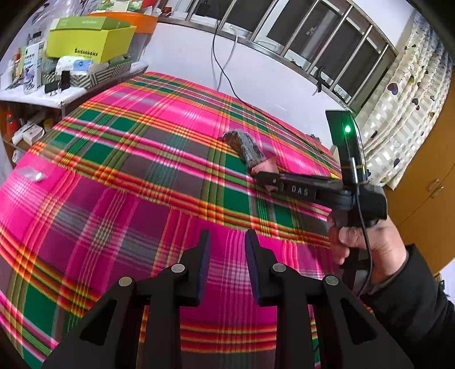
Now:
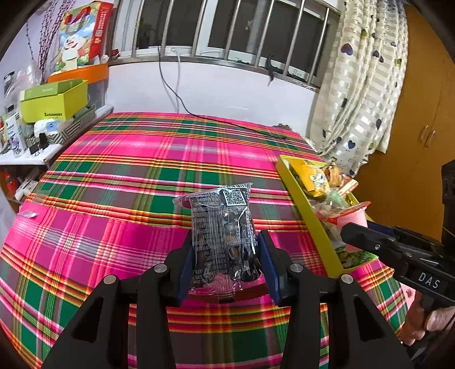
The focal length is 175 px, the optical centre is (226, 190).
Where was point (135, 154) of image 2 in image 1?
[190, 127]
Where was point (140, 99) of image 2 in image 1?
[180, 66]
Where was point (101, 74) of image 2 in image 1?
[147, 27]
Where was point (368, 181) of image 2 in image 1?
hidden
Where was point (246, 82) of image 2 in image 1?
[294, 85]
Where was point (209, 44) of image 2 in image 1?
[268, 36]
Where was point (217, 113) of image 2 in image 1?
[256, 105]
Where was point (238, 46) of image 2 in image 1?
[294, 47]
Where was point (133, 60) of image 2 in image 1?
[187, 23]
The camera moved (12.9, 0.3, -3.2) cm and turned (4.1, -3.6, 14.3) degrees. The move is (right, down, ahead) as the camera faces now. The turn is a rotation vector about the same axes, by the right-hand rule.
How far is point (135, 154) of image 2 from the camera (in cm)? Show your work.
Same point in image 1: (190, 127)
Lens distortion: too large to triangulate
Estimated depth: about 33.5 cm
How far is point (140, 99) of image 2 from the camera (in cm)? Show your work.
Same point in image 1: (180, 66)
Lens distortion: too large to triangulate
Estimated depth: about 66.2 cm
